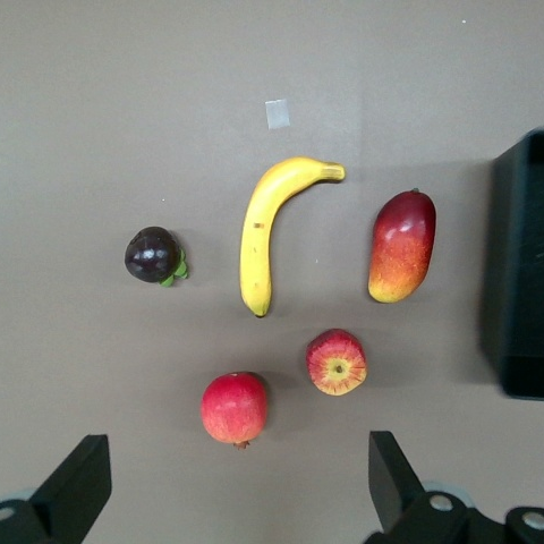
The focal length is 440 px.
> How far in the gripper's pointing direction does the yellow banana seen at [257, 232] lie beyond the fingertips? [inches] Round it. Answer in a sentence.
The fingertips would come level with the yellow banana seen at [257, 232] after a forward move of 12 inches.
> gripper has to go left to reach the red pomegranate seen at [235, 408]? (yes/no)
yes
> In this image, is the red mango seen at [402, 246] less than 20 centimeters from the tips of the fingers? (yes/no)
no
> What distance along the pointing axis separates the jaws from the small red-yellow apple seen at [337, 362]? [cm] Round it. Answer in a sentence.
Depth-wise, along the approach, the small red-yellow apple seen at [337, 362] lies in front of the fingers by 30 centimeters.
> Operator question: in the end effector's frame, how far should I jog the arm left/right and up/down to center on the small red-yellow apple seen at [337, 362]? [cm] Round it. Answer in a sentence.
The in-plane displacement from the gripper axis to the small red-yellow apple seen at [337, 362] amounts to 8 centimeters right and 5 centimeters down.
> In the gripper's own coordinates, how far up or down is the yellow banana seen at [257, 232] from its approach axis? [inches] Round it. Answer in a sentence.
The up/down move of the end effector in its own frame that lines it up with the yellow banana seen at [257, 232] is 3 inches up.
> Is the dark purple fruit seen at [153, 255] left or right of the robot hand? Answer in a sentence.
Relative to my fingers, the dark purple fruit seen at [153, 255] is on my left.
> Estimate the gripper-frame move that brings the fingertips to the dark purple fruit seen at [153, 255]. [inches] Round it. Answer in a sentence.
Using the gripper's own axes, the move from the fingertips to the dark purple fruit seen at [153, 255] is 4 inches left, 2 inches up and 12 inches forward.
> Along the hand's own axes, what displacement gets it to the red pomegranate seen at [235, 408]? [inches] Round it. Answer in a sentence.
Using the gripper's own axes, the move from the fingertips to the red pomegranate seen at [235, 408] is 1 inch left, 4 inches down and 12 inches forward.
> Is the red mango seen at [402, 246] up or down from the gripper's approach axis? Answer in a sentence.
In gripper coordinates, pointing straight at the red mango seen at [402, 246] requires the gripper to move up.
